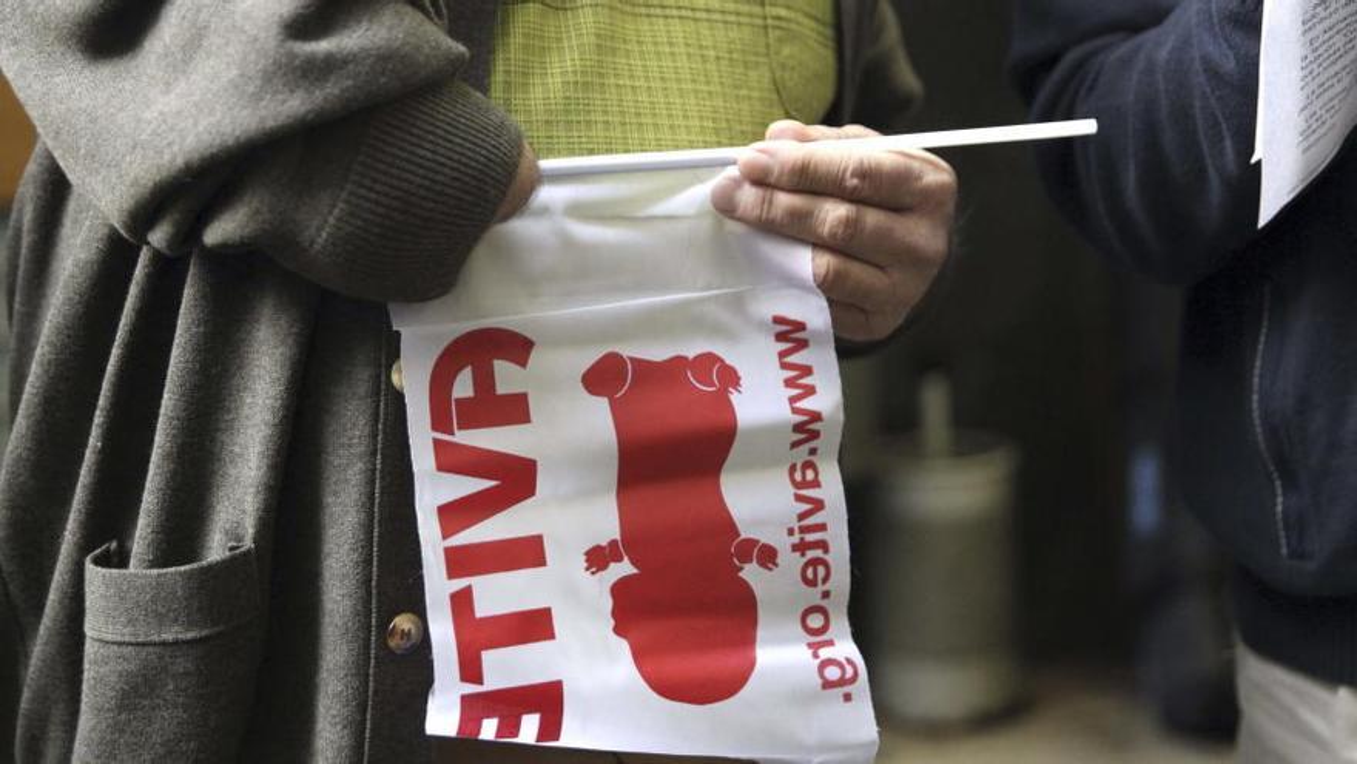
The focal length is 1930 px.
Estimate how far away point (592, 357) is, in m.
1.020
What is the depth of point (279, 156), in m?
0.917
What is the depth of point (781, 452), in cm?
104.0
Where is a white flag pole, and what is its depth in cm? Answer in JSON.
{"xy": [851, 142], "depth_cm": 100.7}
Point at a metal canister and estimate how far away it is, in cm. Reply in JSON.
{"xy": [944, 579], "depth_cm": 218.3}
